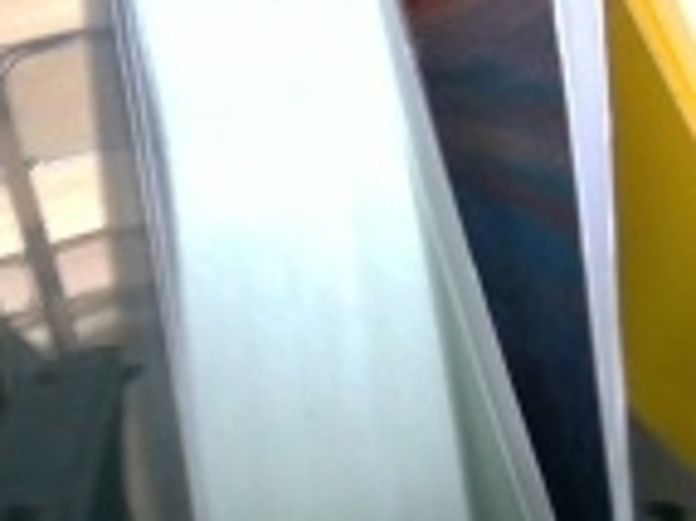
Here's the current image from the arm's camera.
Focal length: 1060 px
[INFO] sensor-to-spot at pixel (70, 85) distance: 329 millimetres
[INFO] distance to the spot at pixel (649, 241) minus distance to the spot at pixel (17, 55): -211 millimetres
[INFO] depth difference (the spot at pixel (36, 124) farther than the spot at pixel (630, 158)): 219 millimetres
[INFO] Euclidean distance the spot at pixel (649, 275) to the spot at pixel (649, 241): 4 millimetres
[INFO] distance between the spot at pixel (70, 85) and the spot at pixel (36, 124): 17 millimetres
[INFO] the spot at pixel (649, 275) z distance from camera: 118 millimetres
